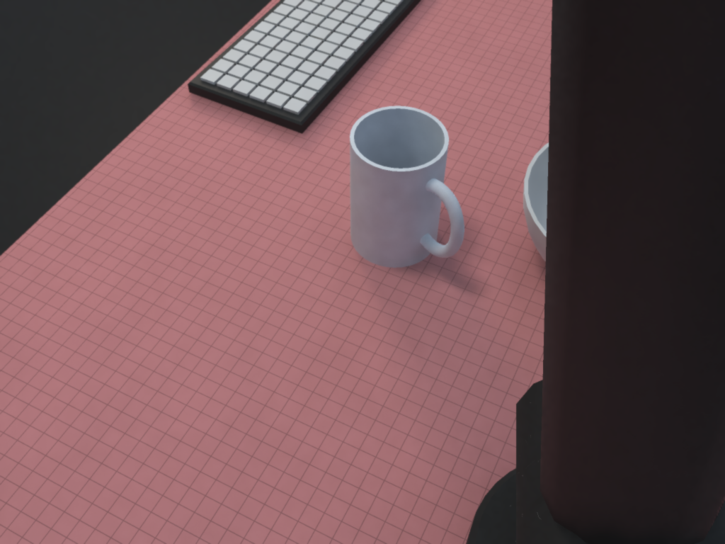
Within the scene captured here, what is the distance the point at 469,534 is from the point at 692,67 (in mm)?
360

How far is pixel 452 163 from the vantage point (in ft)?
2.288

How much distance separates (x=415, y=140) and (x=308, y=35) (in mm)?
263

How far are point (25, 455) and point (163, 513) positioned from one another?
0.106 metres

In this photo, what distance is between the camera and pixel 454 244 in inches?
22.25

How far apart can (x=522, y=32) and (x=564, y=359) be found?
657 mm

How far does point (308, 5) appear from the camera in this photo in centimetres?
83.1

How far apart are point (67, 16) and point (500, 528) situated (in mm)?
1852

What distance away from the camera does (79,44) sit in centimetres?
183.6

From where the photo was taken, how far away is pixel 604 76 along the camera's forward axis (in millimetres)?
161

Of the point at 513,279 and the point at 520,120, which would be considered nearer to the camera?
the point at 513,279

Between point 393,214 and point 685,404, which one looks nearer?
point 685,404

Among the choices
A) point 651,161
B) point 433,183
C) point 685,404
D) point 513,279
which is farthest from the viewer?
point 513,279

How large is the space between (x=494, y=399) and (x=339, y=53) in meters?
0.406

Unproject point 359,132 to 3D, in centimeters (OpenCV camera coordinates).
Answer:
(-0.2, -10.5, 57.6)

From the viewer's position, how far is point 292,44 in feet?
2.573

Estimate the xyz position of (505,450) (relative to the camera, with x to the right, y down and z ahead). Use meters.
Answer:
(0.096, 0.121, 0.517)

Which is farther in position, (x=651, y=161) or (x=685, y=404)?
(x=685, y=404)

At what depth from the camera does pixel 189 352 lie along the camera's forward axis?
56.5 cm

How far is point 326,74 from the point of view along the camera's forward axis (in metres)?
0.753

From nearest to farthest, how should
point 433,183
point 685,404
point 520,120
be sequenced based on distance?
point 685,404
point 433,183
point 520,120

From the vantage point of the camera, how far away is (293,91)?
736mm

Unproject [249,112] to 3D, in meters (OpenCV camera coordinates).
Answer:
(-0.108, -0.152, 0.735)
